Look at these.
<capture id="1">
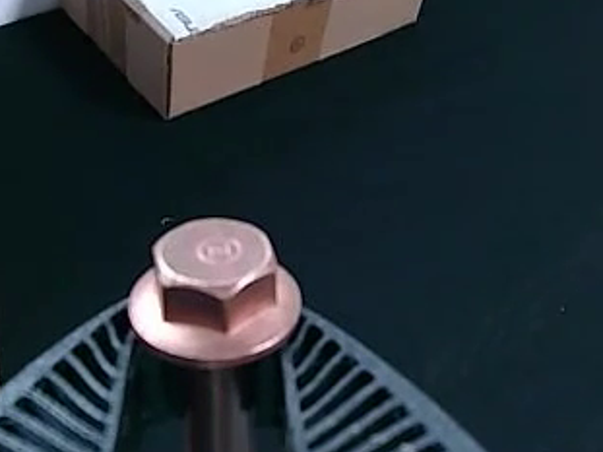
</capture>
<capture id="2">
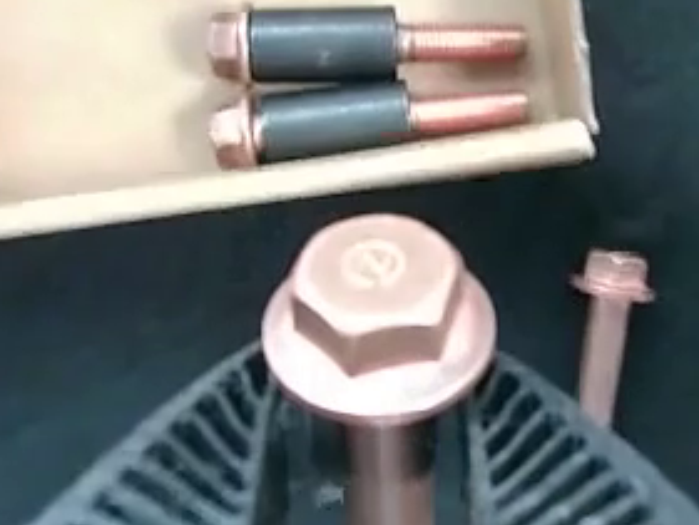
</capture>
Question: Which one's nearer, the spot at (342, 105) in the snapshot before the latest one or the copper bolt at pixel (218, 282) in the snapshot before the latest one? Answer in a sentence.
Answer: Of the spot at (342, 105) in the snapshot before the latest one and the copper bolt at pixel (218, 282) in the snapshot before the latest one, the camera is closer to the copper bolt at pixel (218, 282) in the snapshot before the latest one.

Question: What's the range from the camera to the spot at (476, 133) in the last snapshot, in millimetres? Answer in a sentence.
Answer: From the lens, the spot at (476, 133) in the last snapshot is about 277 mm away.

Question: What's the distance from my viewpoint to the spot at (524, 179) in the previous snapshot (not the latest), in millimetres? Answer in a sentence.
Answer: The spot at (524, 179) in the previous snapshot (not the latest) sits 493 mm from the camera.

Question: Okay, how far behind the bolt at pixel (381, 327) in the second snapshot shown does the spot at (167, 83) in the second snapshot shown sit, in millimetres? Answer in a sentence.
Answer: Along the depth axis, the spot at (167, 83) in the second snapshot shown lies beyond the bolt at pixel (381, 327) in the second snapshot shown by 183 mm.

